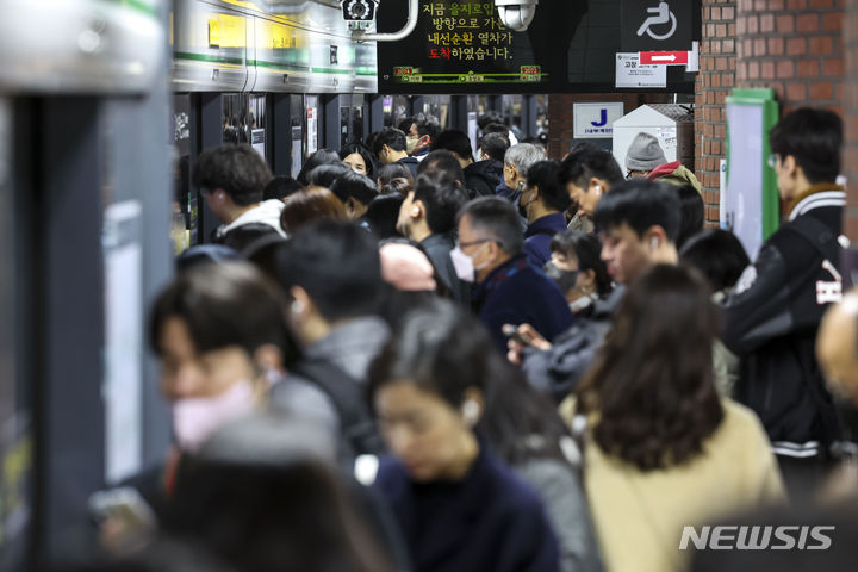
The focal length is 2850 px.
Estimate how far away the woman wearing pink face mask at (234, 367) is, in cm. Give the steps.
Endpoints: (195, 264), (237, 418)
Physical span ~ 27.1 cm
Span in pixels = sqrt((237 - 195)**2 + (418 - 264)**2) = 160 px
Depth = focal length * physical span / span in pixels = 2850 * 27.1 / 160 = 482.7 cm
